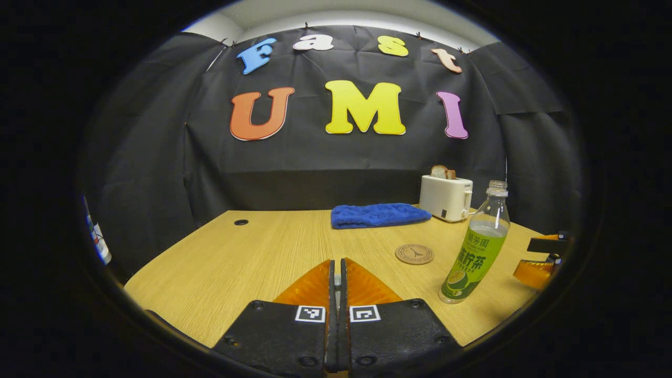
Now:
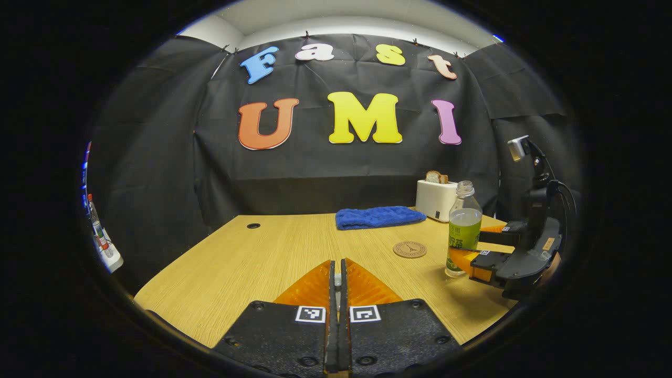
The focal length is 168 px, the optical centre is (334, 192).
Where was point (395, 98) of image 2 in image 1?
[397, 88]
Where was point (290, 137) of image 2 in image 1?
[283, 127]
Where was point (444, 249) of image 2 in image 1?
[452, 252]
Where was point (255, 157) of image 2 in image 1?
[246, 148]
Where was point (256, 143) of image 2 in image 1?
[248, 133]
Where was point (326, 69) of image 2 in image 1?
[325, 58]
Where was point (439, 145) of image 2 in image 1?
[444, 139]
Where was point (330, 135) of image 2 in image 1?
[327, 125]
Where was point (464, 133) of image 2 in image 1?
[470, 127]
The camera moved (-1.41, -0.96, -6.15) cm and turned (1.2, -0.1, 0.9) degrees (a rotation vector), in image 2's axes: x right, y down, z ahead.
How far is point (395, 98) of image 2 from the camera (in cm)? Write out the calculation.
In image 1: (397, 88)
Lens distortion: too large to triangulate
Depth ~ 65.9 cm
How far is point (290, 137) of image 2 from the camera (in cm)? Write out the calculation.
In image 1: (283, 127)
Lens distortion: too large to triangulate
Depth ~ 66.9 cm
